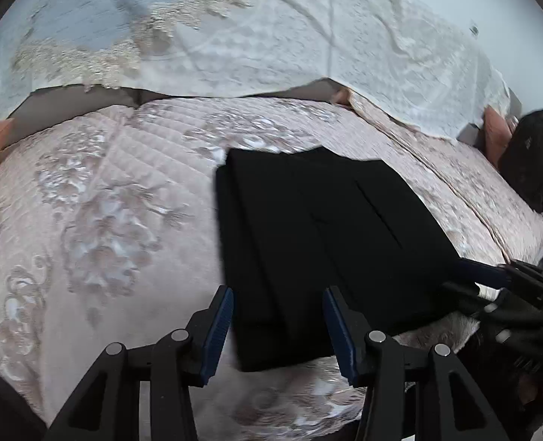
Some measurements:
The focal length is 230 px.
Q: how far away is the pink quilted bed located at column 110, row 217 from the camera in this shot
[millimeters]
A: 183 millimeters
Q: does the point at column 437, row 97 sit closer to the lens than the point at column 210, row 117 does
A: No
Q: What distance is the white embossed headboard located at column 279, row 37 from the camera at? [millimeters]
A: 428 millimeters
